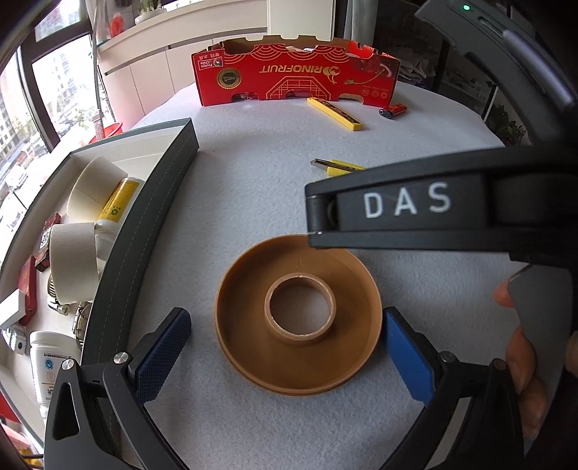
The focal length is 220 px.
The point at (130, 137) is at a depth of one hundred seventy-three millimetres.
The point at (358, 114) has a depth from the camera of two hundred forty-seven millimetres.
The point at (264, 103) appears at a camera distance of two hundred sixty-three millimetres.
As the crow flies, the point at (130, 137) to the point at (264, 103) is one hundred eighty-four millimetres.
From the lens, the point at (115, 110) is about nine hundred ninety-nine millimetres away.
